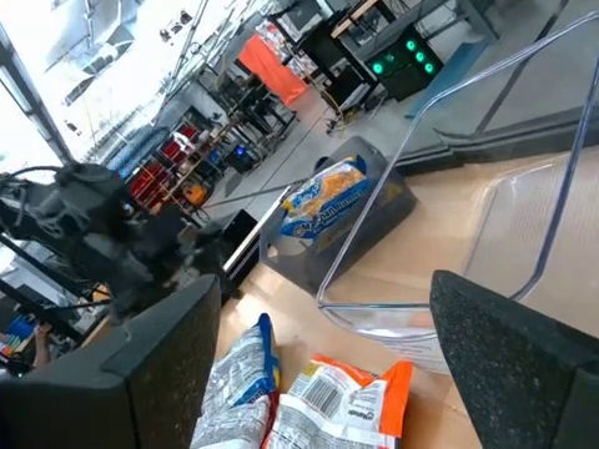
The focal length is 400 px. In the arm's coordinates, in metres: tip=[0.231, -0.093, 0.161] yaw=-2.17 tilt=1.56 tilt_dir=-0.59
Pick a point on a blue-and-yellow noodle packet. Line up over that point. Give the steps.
Blue-and-yellow noodle packet: pixel (318, 203)
Where the gripper would land: below the picture
Error right in the picture: about -0.054 m
Error up in the picture: about 0.383 m
Picture right, in the arm's axes = (cos(yaw), sin(yaw)) = (cos(-2.17), sin(-2.17)) = (-0.564, -0.826)
Picture up, in the arm's axes = (-sin(yaw), cos(yaw)) = (0.826, -0.564)
Move = error right * picture right + error up * picture up = -0.054 * (-0.564, -0.826) + 0.383 * (0.826, -0.564) = (0.347, -0.171) m
Goal = tip + move = (0.231, -0.093) + (0.347, -0.171) = (0.578, -0.264) m
Length of the move = sqrt(0.347^2 + (-0.171)^2) = 0.387 m
Lined up to begin with (within 0.02 m)? 0.387 >= 0.02, so no
